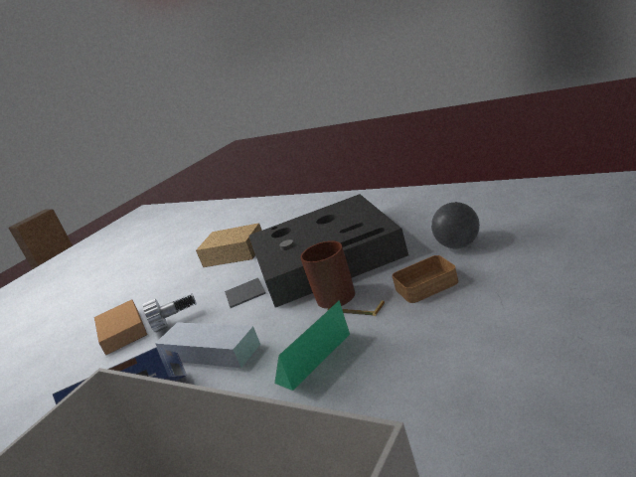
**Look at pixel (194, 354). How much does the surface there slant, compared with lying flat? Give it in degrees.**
90

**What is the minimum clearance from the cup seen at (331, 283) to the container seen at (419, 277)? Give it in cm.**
5.7

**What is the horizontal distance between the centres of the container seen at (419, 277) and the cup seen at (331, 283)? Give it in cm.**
12.7

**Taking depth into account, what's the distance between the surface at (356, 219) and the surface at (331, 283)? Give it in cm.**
18.1

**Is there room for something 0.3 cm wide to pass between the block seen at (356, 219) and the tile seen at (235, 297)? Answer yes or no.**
Yes.

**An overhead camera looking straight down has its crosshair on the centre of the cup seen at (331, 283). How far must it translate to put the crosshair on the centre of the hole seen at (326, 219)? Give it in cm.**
18.0

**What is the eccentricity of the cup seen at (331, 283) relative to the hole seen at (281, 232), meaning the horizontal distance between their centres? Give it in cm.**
19.2

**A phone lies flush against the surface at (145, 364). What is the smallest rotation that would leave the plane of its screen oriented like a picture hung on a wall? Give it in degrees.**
33

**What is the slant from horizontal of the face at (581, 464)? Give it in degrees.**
0

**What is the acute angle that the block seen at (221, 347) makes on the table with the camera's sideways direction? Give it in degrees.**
27

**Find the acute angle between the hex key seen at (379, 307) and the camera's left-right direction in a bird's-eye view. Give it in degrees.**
31

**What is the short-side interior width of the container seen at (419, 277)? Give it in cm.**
5.0

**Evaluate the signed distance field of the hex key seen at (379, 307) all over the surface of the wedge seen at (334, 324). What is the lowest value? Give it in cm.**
3.4

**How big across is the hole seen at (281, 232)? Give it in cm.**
3.6

